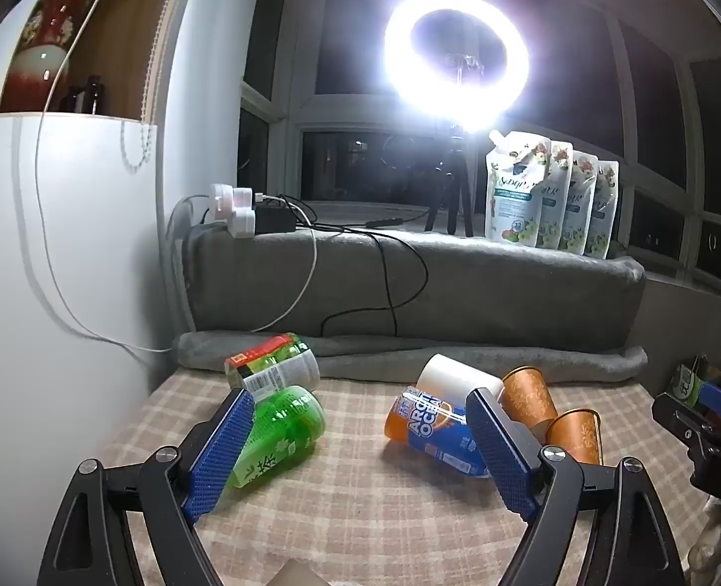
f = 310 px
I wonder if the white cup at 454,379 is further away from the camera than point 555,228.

nope

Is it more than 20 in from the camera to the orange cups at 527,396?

nope

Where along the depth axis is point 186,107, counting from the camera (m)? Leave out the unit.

0.421

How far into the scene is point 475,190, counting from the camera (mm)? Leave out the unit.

1118

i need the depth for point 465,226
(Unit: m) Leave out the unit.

0.506

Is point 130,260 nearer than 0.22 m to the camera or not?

nope

